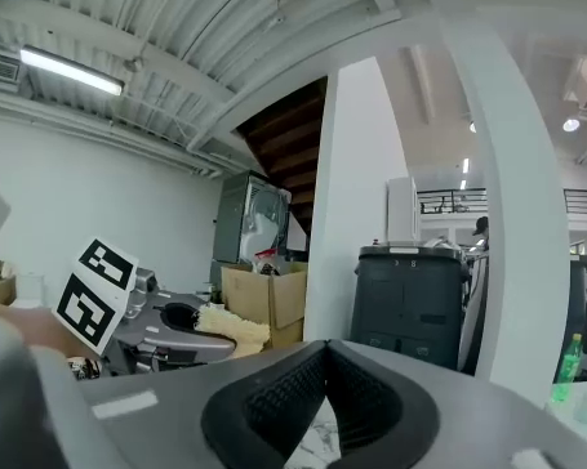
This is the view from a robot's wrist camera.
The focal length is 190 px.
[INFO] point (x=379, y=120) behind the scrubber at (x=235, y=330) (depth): 1.7 metres
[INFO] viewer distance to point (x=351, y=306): 1.2 metres
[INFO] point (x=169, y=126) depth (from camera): 2.5 metres
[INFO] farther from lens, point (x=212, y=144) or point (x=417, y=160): point (x=417, y=160)
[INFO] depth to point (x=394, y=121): 2.4 metres
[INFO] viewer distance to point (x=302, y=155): 2.2 metres
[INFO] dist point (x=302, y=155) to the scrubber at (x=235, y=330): 2.3 metres
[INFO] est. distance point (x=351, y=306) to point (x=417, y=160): 4.7 metres
